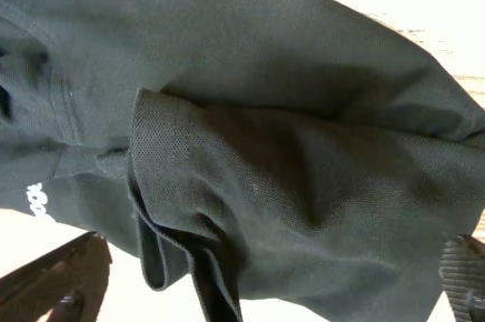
Query: lateral/vertical alignment correction for the black garment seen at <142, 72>
(Unit: cm) Number only. Use signs: + is right and down.
Result: [-6.7, -1.8]
Query: The black garment: how far in front of the fingers, along the direction the hand points? (Unit: cm) Number only.
Result: 10.3
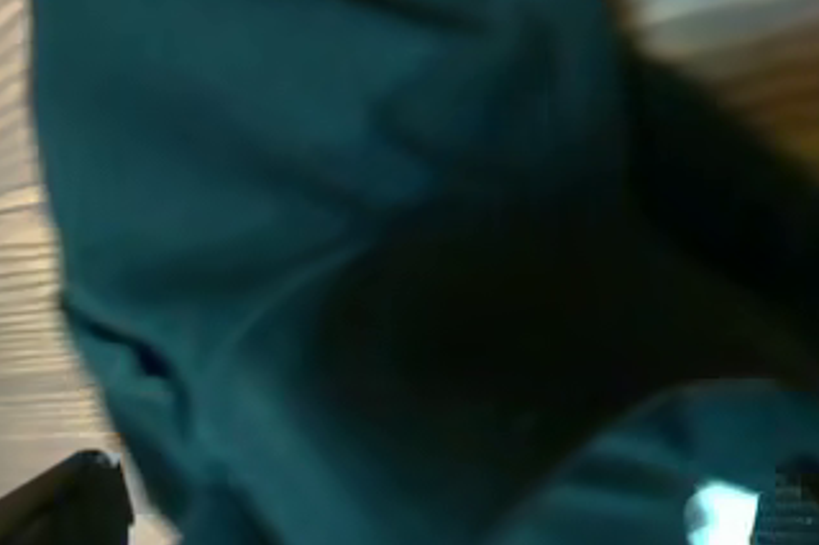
Query: The fabric seen at <502, 208>: how far in front of the fingers, along the direction the hand points? (Unit: cm) Number only.
Result: 10.0
